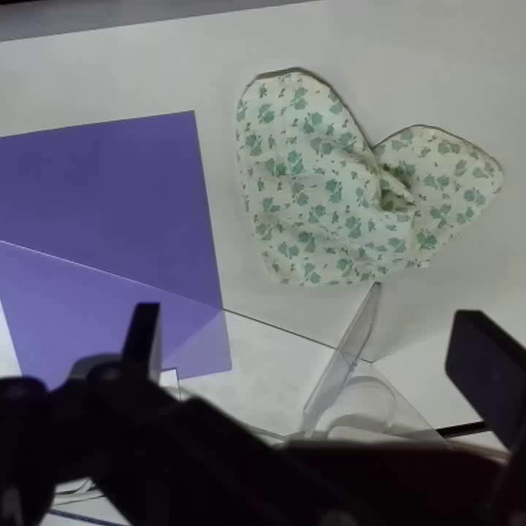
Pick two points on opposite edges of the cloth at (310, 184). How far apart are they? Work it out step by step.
Real span: about 27.8 cm
Edge pixels: (236, 153), (447, 242)
Apparent span = sqrt((447 - 236)^2 + (242 - 153)^2) = 229 px
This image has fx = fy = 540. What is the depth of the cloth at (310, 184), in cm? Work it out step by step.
Depth = focal length * real span / apparent span = 540 * 27.8 / 229 = 65.6 cm
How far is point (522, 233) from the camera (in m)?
0.670
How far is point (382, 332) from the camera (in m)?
0.694
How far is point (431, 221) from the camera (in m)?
0.630
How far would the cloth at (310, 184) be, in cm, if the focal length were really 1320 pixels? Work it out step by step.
Depth = focal length * real span / apparent span = 1320 * 27.8 / 229 = 160.2 cm
